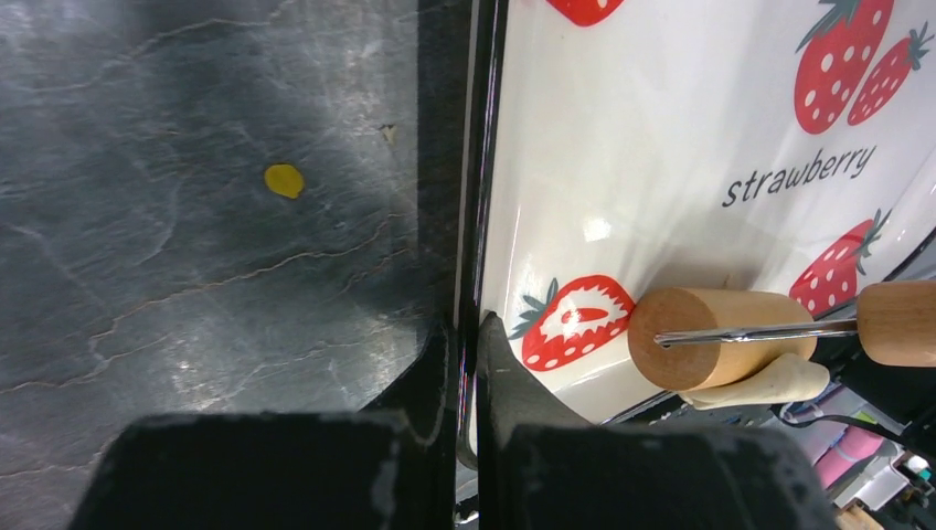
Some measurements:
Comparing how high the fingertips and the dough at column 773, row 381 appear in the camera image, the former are higher.
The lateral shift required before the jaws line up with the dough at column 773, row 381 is 4.6 in to the right.
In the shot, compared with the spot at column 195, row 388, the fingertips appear higher.
